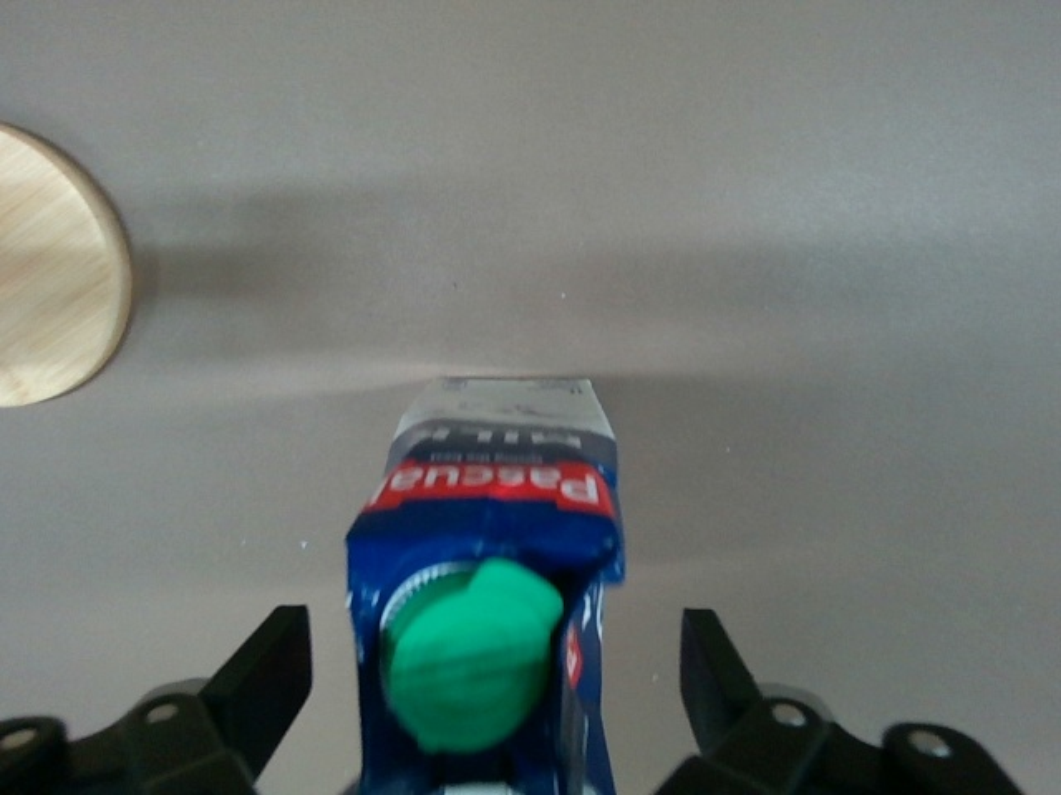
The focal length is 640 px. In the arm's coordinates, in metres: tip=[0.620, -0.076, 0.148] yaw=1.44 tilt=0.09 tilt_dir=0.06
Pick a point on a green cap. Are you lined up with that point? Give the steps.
Green cap: pixel (466, 646)
Going straight down, the gripper lands at: (495, 647)
Offset right in the picture ~ -0.002 m
Offset up in the picture ~ 0.027 m
Picture right, in the arm's axes = (cos(yaw), sin(yaw)) = (cos(1.44), sin(1.44)) = (0.130, 0.991)
Picture up, in the arm's axes = (-sin(yaw), cos(yaw)) = (-0.991, 0.130)
Move = offset right * picture right + offset up * picture up = -0.002 * (0.130, 0.991) + 0.027 * (-0.991, 0.130) = (-0.027, 0.002) m
Target = tip + move = (0.620, -0.076) + (-0.027, 0.002) = (0.593, -0.074) m
Length of the move = sqrt((-0.027)**2 + 0.002**2) = 0.027 m
Lined up (within 0.02 m)? 0.027 >= 0.02, so no
